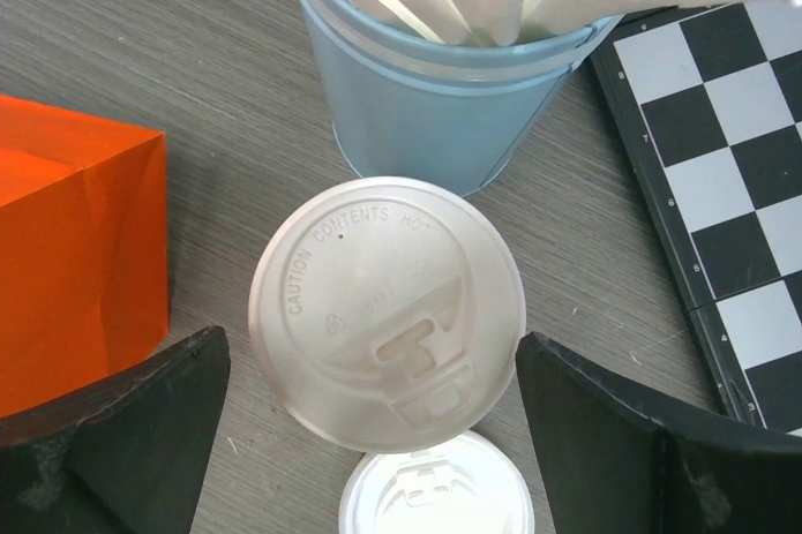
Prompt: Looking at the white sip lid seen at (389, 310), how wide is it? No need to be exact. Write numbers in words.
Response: Nine centimetres.

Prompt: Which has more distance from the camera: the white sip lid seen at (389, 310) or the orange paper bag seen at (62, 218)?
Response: The orange paper bag.

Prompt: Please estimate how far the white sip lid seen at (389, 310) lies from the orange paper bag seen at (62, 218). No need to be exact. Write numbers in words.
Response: Twelve centimetres.

